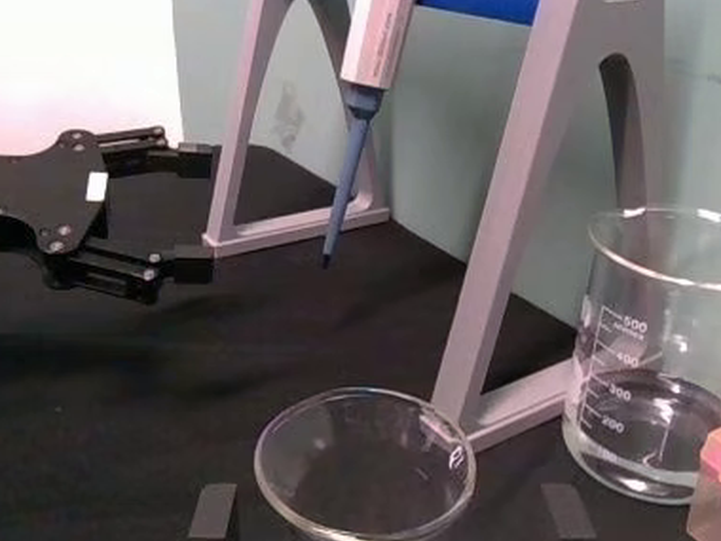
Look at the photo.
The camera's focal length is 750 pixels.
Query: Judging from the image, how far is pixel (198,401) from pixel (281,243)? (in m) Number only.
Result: 0.218
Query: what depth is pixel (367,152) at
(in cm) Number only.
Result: 64.4
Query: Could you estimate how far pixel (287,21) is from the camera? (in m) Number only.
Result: 0.766
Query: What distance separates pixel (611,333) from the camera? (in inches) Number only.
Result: 13.1
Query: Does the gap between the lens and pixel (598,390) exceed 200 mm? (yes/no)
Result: Yes
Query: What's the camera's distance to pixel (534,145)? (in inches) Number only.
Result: 12.8
